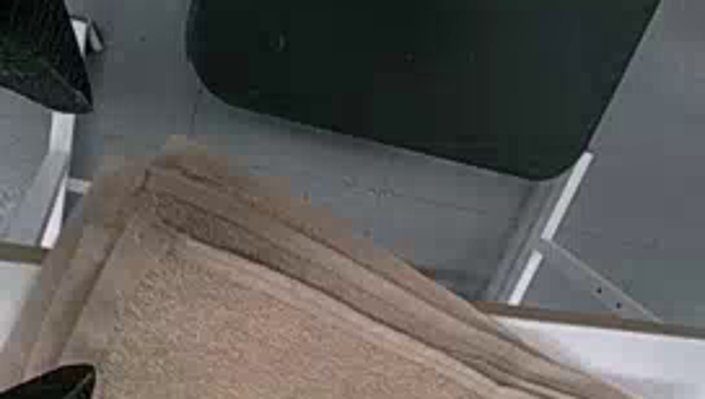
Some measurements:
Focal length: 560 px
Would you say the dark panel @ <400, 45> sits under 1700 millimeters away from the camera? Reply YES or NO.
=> YES
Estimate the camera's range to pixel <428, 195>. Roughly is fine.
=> Roughly 1214 millimeters from the viewpoint.
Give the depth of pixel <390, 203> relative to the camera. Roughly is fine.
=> Somewhere near 1191 millimeters.
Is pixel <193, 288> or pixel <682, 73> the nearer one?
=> Pixel <193, 288> is the nearer one.
